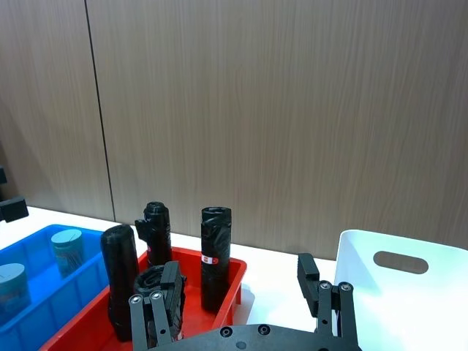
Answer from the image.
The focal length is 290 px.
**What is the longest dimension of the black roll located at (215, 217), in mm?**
164 mm

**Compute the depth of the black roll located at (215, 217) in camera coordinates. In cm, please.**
41.9 cm

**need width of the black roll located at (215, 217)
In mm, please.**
40 mm

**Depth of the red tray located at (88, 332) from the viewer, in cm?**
36.4 cm

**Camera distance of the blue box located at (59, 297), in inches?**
15.9 in

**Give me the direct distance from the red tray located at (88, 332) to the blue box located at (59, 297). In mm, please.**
78 mm

